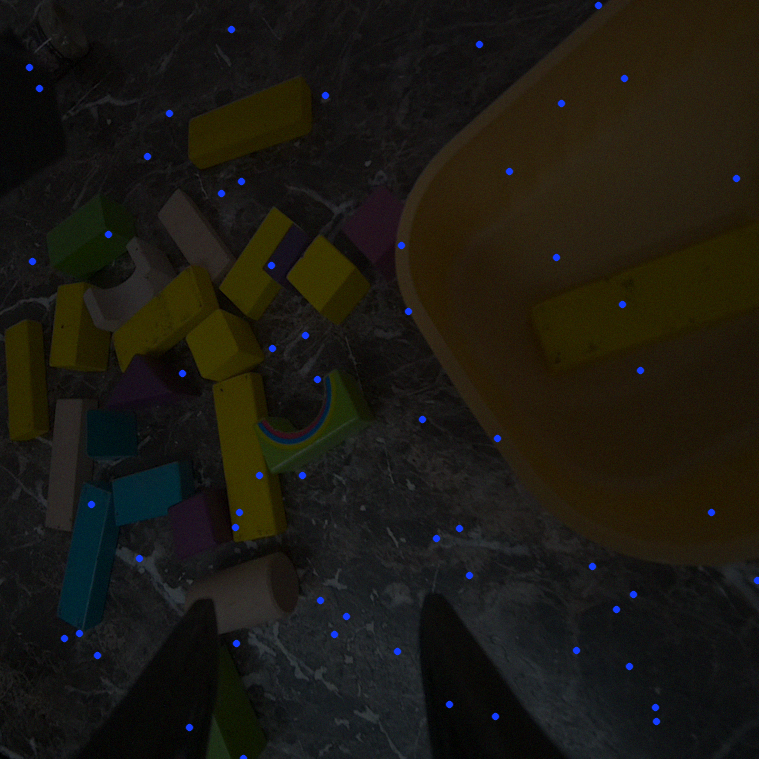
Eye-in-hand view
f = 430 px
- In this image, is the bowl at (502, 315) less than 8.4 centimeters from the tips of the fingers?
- nope
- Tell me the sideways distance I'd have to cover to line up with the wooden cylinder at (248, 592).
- left: 3.8 centimeters
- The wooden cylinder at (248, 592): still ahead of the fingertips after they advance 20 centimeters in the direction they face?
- nope
